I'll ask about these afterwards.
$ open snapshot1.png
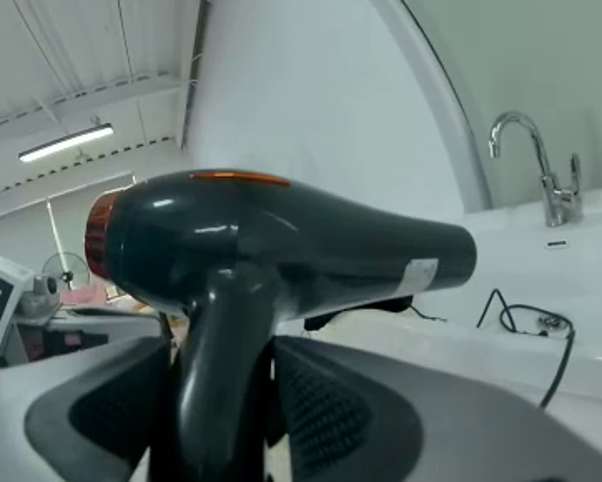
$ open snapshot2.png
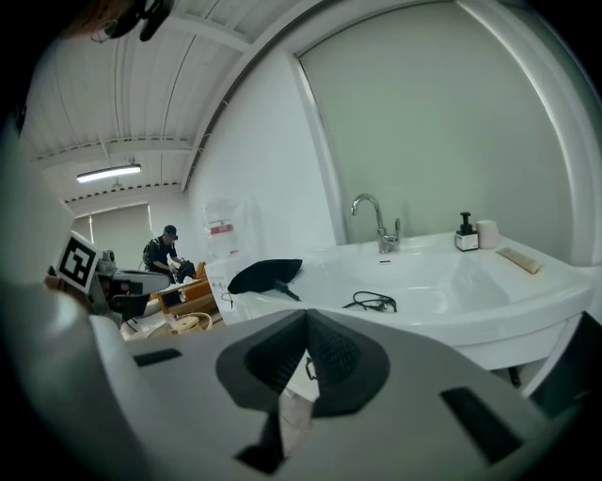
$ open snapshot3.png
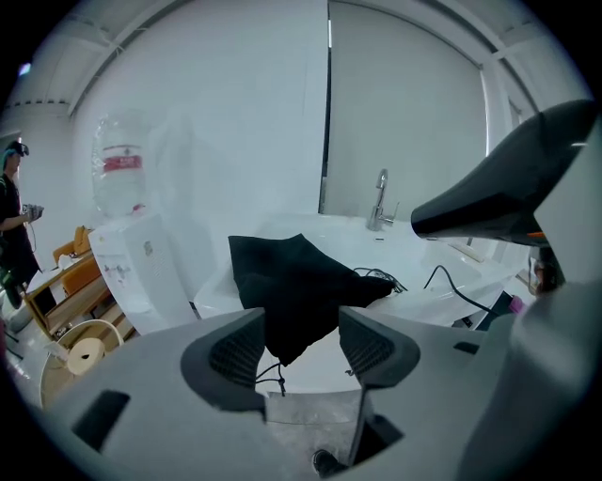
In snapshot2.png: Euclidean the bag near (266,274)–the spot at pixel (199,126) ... 2497 mm
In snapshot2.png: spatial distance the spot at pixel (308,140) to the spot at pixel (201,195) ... 2461 mm
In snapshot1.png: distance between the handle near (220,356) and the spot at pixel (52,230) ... 4848 mm
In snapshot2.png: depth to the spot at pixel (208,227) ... 1013 mm
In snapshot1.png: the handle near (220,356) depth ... 81 mm
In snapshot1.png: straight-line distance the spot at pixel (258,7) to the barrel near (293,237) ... 1605 mm
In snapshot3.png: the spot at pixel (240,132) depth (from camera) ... 520 mm
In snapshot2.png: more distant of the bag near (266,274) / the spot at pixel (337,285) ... The spot at pixel (337,285)
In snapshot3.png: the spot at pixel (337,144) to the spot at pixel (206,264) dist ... 1014 mm
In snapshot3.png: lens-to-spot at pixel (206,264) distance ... 778 mm
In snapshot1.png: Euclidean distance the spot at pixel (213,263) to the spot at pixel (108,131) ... 3212 mm
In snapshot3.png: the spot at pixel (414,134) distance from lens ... 585 mm
